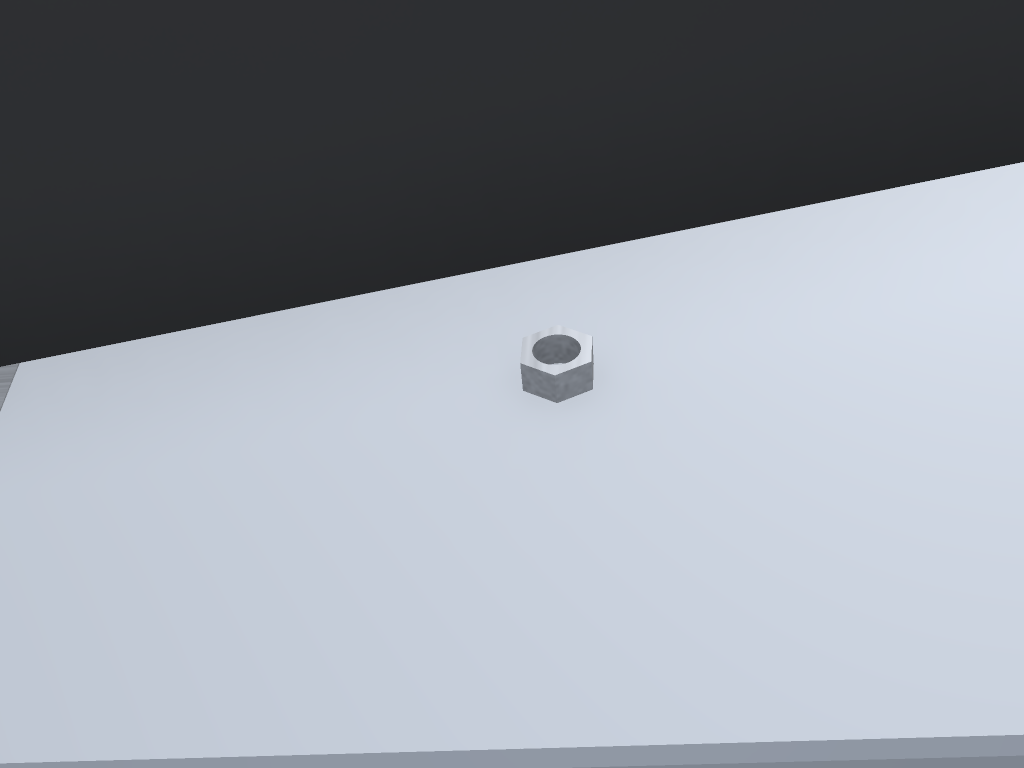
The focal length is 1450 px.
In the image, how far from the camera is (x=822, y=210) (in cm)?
30.3

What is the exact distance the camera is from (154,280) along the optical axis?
0.915 ft

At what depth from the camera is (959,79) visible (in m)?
0.293

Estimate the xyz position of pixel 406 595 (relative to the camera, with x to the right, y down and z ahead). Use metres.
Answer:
(-0.017, 0.033, 0.229)

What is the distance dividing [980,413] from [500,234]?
0.325 feet

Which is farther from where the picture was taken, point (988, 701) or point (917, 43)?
point (917, 43)

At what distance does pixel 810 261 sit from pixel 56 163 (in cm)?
14.5

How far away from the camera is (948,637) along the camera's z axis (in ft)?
0.701

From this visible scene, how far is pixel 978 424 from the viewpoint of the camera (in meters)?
0.248

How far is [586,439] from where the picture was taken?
0.832 feet

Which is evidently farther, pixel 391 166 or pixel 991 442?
pixel 391 166

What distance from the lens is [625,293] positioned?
286 mm

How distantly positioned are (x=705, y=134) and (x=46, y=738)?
165 millimetres

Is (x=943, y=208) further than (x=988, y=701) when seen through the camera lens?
Yes

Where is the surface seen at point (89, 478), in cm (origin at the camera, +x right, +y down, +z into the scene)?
(-7.5, 1.7, 25.6)

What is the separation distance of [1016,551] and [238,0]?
0.517 ft

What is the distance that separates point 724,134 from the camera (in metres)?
0.288
